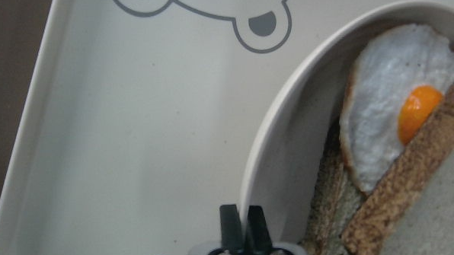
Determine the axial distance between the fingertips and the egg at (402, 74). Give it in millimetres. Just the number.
15

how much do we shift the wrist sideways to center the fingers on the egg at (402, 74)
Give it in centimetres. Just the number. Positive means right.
7.9

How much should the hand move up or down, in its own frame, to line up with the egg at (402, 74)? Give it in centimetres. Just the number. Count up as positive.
7.0

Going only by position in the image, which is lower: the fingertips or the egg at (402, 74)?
the fingertips

